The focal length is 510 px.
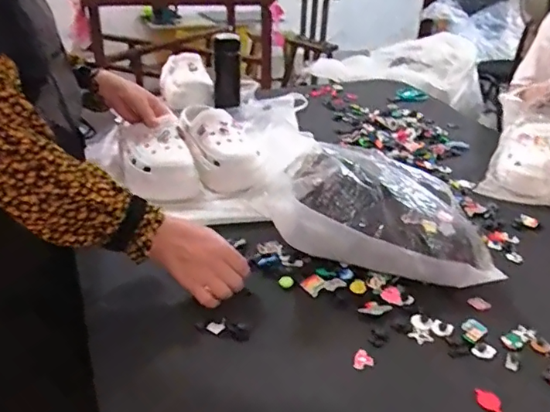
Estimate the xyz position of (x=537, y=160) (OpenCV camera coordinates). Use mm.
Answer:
(475, -83, 918)

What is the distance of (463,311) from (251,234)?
0.33 m

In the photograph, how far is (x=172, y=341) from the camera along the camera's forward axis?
0.63 metres

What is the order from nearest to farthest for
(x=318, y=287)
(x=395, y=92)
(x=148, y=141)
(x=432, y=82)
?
(x=318, y=287)
(x=148, y=141)
(x=395, y=92)
(x=432, y=82)

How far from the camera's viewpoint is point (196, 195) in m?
0.87

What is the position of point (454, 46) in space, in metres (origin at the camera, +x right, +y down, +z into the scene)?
(0.750, -0.666, 2.130)

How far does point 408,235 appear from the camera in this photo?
26.61 inches

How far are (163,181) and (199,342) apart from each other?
0.33 metres

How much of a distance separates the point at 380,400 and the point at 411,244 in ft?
0.71

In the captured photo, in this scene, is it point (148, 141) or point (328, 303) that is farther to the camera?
point (148, 141)

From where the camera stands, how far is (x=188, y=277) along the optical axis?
0.64 meters

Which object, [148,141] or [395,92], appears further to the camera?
[395,92]

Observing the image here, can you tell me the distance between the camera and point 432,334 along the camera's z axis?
2.055 feet

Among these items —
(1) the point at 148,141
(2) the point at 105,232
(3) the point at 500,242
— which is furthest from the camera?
(1) the point at 148,141

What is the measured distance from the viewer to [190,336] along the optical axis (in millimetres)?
633

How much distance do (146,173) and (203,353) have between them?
0.36m

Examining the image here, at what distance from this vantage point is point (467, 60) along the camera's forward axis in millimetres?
2102

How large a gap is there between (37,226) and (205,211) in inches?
11.89

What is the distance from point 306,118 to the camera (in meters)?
1.28

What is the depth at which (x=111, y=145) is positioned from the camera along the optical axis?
102.6cm

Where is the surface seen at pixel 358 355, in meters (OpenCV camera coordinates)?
(0.096, 0.172, 0.589)

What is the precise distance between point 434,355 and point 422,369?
0.03 m

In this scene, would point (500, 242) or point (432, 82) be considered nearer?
point (500, 242)
